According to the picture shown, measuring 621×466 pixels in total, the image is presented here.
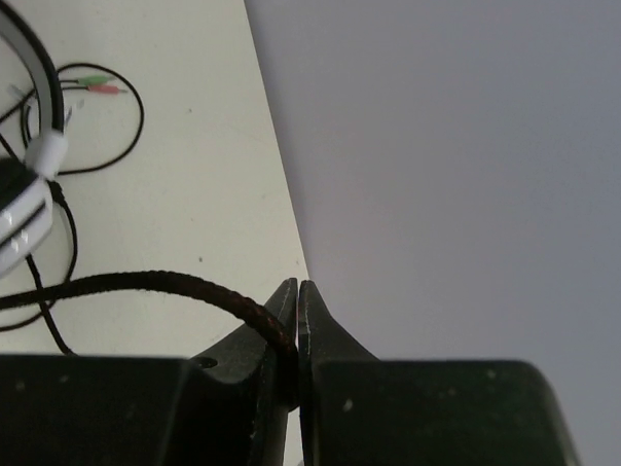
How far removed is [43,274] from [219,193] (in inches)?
9.77

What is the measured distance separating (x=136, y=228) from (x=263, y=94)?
32.6 cm

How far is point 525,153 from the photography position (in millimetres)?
494

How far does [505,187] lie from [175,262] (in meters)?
0.436

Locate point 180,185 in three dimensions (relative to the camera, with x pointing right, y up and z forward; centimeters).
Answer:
(-17.2, 6.3, 53.6)

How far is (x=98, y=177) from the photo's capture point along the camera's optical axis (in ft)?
1.492

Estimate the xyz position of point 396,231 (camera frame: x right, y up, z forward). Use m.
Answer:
(0.133, 0.002, 0.623)

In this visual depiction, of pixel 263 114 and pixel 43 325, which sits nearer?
pixel 43 325

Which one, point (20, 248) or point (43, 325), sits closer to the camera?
point (20, 248)

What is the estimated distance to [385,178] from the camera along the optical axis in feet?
2.014

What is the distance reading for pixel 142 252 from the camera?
48.6cm

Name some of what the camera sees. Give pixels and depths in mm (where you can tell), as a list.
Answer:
- back wall (448, 145): 547 mm
- braided cable (141, 284)

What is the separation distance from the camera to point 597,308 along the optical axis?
0.484 meters

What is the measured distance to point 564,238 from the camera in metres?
0.488

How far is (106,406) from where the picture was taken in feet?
0.101

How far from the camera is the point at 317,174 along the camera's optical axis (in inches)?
27.00

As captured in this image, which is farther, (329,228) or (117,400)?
(329,228)

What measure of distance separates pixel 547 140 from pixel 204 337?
499mm
